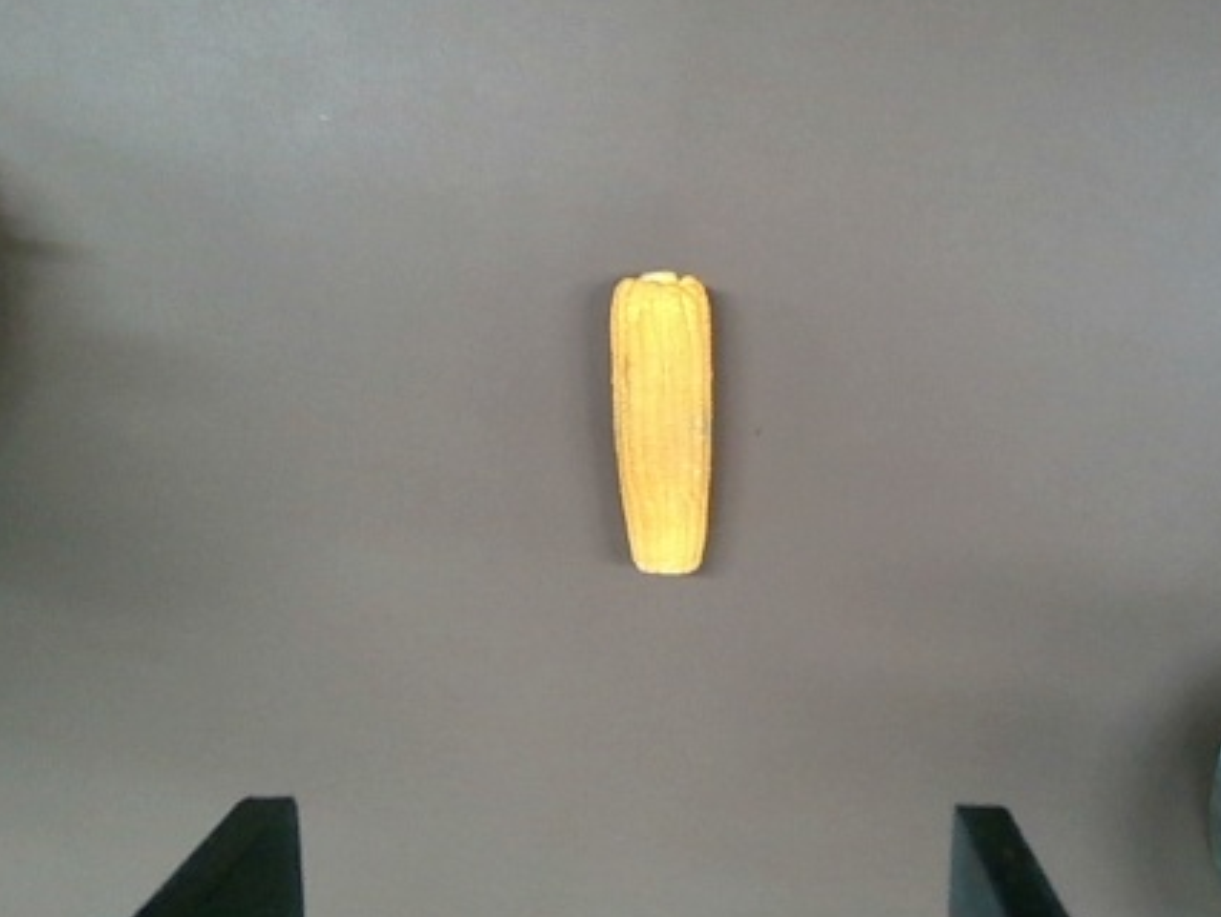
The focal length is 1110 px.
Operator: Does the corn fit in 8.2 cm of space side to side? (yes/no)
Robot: yes
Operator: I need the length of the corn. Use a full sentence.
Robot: The length of the corn is about 15.6 cm.
